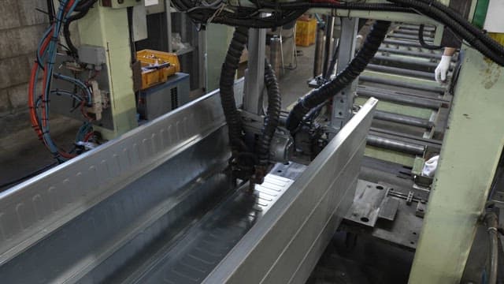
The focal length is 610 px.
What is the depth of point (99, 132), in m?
3.33
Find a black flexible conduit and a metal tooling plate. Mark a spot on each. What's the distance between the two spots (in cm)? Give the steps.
Black flexible conduit: pixel (229, 88), depth ≈ 320.7 cm
Metal tooling plate: pixel (383, 215), depth ≈ 328.2 cm
Gap across the image ≈ 106.2 cm
Depth gap = 328.2 − 320.7 = 7.5 cm
Distance = √(gap across the image² + depth gap²) = √(106.2² + 7.5²) = 106.5 cm
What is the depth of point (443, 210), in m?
2.66
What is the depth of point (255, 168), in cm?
337.8
